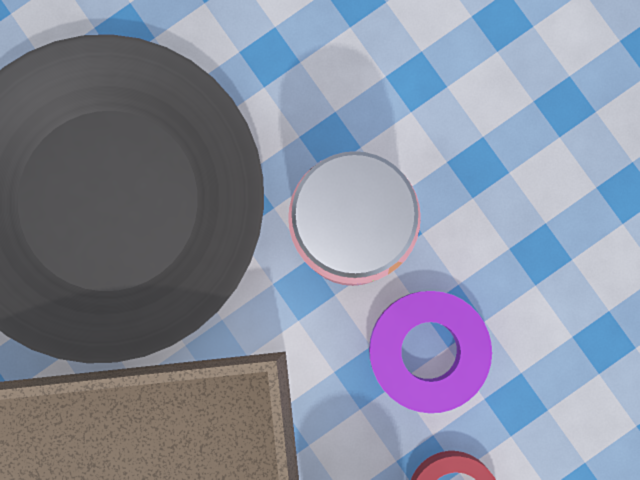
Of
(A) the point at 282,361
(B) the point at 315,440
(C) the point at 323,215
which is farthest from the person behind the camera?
(B) the point at 315,440

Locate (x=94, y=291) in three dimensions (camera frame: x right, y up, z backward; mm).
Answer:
(-126, -29, -522)

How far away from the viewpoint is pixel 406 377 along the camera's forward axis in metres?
0.500

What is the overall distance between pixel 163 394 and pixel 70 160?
0.142 metres

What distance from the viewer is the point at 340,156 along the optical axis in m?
0.415

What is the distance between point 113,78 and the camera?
1.710ft

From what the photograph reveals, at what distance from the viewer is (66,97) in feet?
1.720

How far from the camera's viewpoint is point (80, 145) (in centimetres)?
52.7

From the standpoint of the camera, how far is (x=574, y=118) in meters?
0.526

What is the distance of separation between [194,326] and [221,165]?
0.296ft

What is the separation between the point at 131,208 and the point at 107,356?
0.084 meters

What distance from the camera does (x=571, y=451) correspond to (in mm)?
515

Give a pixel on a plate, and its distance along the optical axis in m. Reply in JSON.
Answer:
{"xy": [120, 198], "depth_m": 0.525}

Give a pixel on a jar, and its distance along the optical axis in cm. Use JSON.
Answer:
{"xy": [354, 218], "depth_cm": 41.3}

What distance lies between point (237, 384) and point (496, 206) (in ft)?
0.577

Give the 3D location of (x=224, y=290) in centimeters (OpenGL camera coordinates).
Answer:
(-5.2, -2.7, -50.4)

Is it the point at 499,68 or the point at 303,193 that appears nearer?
the point at 303,193

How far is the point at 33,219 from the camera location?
52.6 cm

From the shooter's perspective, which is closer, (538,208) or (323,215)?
(323,215)
